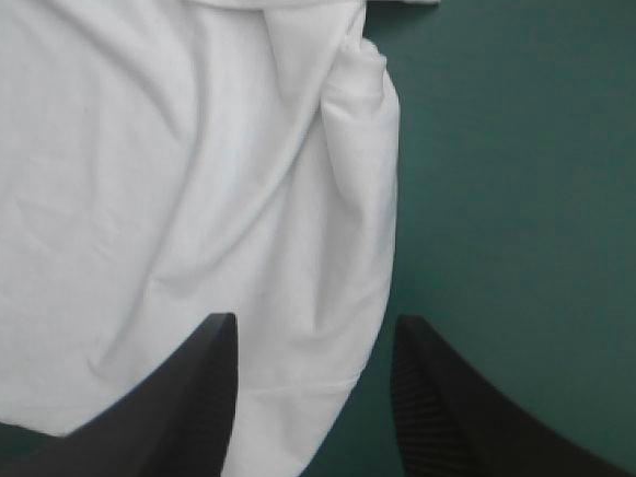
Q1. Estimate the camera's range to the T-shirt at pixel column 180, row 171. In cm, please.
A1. 32

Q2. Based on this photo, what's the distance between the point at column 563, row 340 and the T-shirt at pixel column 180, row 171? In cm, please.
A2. 23

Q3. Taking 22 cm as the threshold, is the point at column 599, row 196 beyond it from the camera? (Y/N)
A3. Y

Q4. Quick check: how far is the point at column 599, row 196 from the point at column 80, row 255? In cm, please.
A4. 30

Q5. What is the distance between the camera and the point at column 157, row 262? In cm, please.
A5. 32

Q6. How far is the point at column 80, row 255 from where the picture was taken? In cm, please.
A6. 32

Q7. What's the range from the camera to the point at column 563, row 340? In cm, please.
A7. 30

